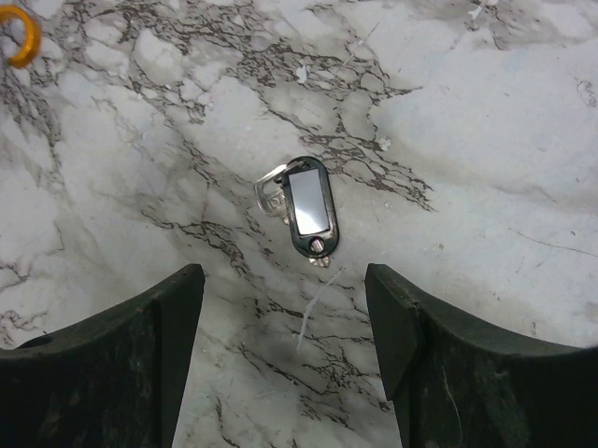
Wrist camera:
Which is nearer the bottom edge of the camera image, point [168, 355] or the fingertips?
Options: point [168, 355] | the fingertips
point [168, 355]
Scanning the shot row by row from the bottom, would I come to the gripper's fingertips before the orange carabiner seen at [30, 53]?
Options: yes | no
yes
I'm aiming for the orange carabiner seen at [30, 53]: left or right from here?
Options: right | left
left
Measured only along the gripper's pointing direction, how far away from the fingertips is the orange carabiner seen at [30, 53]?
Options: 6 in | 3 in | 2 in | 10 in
6 in
